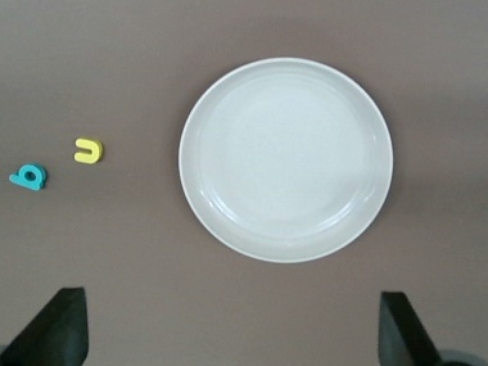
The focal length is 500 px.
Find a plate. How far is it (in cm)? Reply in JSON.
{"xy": [285, 150], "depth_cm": 47.9}
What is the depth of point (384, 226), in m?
0.50
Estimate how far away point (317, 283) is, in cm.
51.3
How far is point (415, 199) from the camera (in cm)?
48.8
